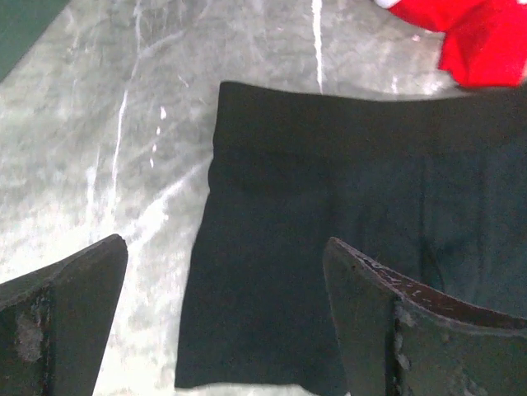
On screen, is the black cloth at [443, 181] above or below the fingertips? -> above
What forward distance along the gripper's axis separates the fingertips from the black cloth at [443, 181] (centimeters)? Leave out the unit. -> 9.4
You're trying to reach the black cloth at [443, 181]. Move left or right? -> right
